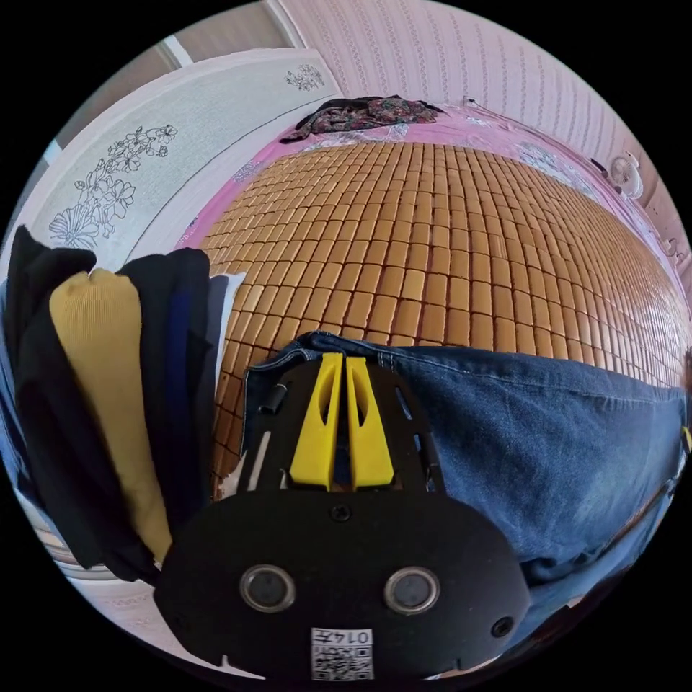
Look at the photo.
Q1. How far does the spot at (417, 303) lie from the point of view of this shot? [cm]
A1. 22.2 centimetres, roughly.

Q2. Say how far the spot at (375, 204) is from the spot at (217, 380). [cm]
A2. They're about 37.9 centimetres apart.

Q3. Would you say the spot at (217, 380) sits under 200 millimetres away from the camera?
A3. No

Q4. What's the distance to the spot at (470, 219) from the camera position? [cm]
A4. Around 24.5 centimetres.

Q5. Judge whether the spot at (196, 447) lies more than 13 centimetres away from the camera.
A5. Yes

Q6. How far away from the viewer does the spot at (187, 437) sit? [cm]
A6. 17.7 centimetres from the camera.

